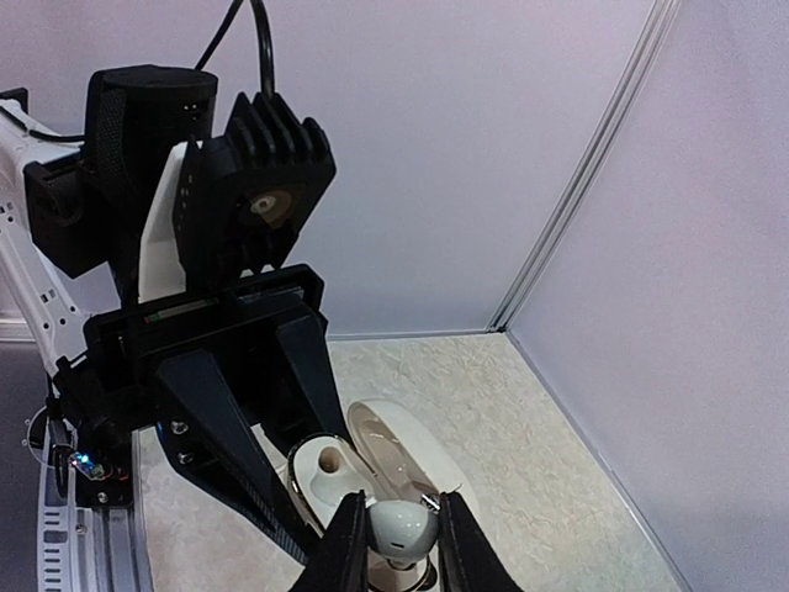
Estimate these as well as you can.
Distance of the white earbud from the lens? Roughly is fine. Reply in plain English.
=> 82 mm from the camera.
